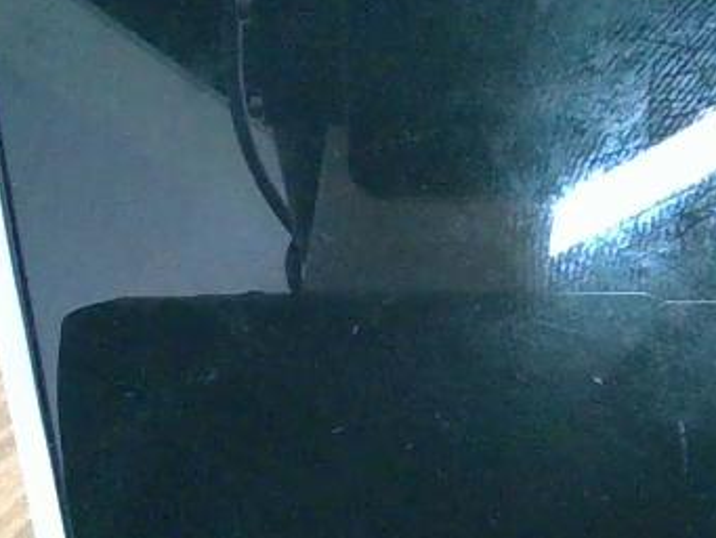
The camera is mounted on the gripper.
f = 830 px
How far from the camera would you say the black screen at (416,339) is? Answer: about 7.3 centimeters
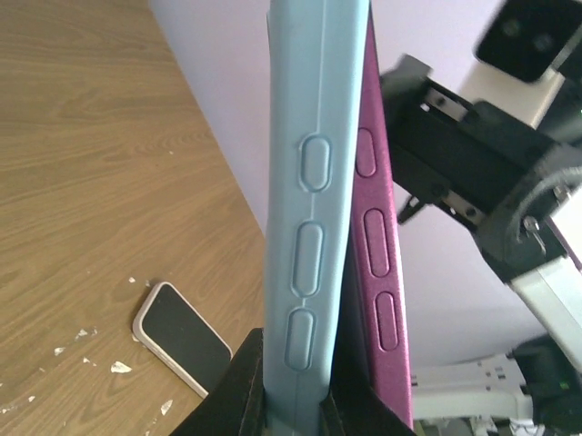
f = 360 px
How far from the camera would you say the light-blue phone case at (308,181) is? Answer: about 5.3 centimeters
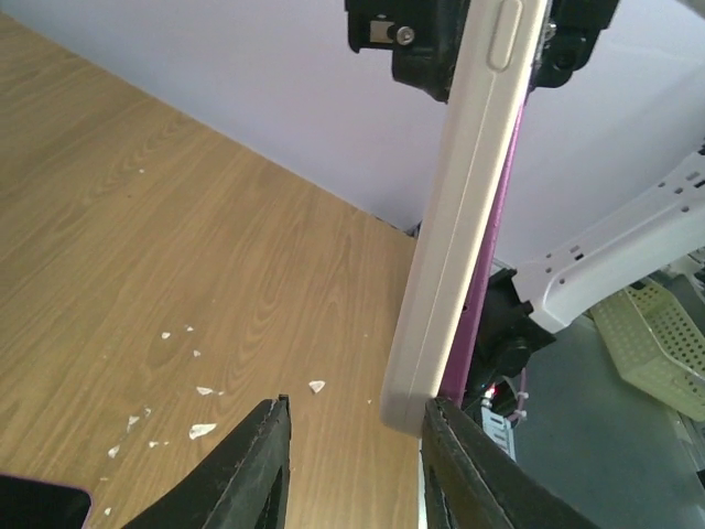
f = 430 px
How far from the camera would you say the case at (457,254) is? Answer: about 8.4 centimeters
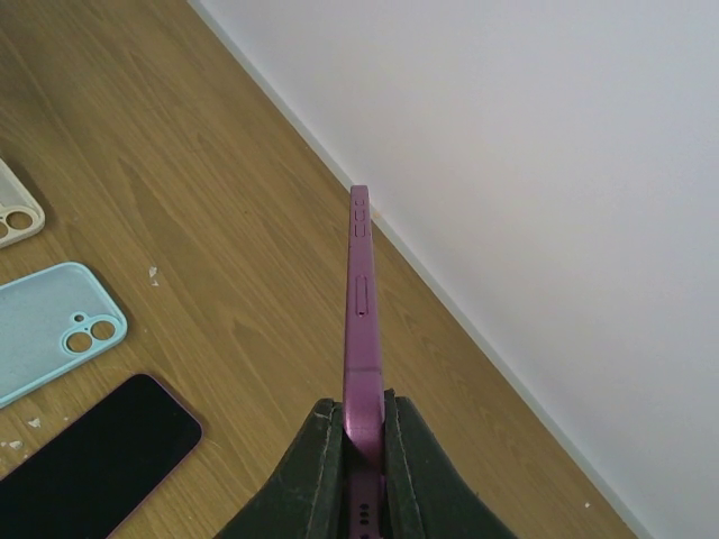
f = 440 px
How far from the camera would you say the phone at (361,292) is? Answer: about 11.3 centimeters
